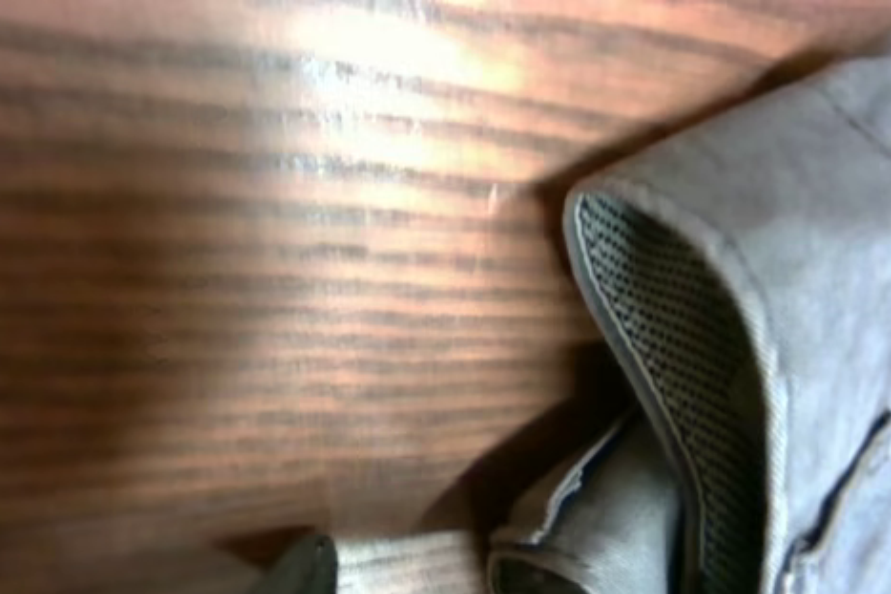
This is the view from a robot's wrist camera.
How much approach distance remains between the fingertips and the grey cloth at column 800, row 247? Roughly 2.8 centimetres ahead of the tips.
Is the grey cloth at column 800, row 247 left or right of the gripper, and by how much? About 6.3 centimetres right.
